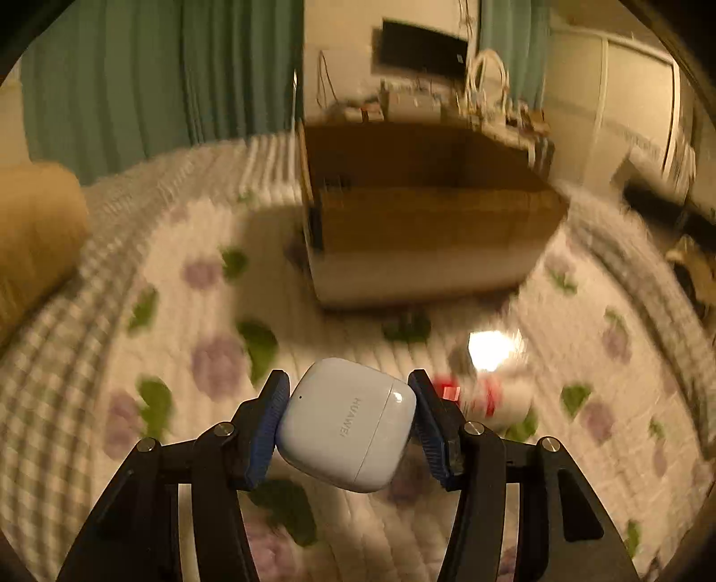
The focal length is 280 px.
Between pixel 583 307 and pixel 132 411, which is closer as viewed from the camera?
pixel 132 411

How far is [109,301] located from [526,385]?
335 mm

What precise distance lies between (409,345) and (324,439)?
0.141 m

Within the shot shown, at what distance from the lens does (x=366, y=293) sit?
0.199 m

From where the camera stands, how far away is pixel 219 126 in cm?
164.3

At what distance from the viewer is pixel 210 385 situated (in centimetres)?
15.8

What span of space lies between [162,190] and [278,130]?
1.919m

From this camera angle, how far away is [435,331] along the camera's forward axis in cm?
22.1

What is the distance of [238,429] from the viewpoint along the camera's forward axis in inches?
2.87

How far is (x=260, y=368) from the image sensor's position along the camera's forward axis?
17.6 cm

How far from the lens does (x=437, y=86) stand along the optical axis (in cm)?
161.0

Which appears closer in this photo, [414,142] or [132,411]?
[132,411]

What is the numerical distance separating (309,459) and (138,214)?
14.44 inches

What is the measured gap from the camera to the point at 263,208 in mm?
301

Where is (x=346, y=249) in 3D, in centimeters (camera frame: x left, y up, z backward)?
(0.0, 3.4, -16.2)

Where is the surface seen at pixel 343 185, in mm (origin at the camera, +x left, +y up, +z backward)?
(4, 148, -313)

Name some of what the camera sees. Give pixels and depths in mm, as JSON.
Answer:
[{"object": "white Huawei earbud case", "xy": [347, 423], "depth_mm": 86}, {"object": "cardboard box", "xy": [430, 215], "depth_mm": 149}]

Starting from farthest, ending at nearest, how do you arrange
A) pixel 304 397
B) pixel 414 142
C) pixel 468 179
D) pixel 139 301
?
1. pixel 468 179
2. pixel 414 142
3. pixel 139 301
4. pixel 304 397
